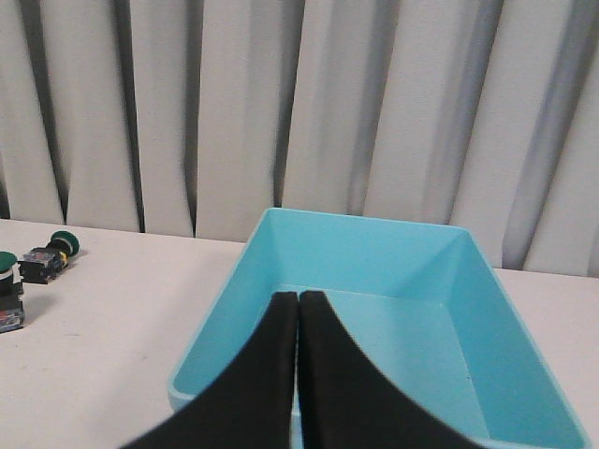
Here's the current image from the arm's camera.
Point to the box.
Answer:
[365, 253]
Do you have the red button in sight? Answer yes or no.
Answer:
no
